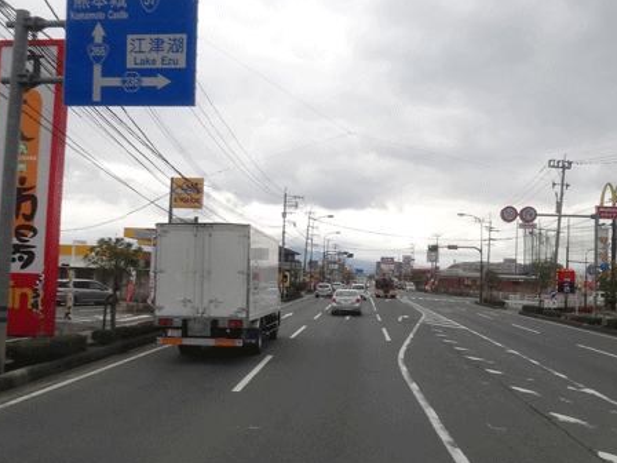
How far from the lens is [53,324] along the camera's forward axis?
662 inches

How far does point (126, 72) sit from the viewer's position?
31.9 ft

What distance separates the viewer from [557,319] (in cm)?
3735

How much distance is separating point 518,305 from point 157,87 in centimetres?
6302

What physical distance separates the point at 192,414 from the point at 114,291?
340 inches

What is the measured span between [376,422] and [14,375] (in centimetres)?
603

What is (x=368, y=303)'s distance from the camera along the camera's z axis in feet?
166

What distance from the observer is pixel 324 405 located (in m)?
8.93

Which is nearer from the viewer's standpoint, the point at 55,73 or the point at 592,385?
the point at 592,385

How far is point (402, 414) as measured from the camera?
848 centimetres

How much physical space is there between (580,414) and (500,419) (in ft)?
5.11

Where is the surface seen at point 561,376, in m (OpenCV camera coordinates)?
(5.31, 3.06, 13.01)

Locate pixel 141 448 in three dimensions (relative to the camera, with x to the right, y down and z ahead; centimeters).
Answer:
(-176, 228, 637)

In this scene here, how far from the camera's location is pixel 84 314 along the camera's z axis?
2782cm

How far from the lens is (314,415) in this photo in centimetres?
826

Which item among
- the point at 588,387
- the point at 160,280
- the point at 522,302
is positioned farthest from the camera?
the point at 522,302

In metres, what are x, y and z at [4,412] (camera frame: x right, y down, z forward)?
(-4.02, 2.40, 7.97)

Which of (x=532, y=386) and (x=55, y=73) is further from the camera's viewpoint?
(x=55, y=73)

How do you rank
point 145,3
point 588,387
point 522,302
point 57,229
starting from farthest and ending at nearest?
point 522,302
point 57,229
point 588,387
point 145,3

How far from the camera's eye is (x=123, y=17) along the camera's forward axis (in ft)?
32.1

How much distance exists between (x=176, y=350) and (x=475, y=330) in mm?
14587

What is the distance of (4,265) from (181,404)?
4448 mm

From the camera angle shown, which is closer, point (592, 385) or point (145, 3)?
point (145, 3)
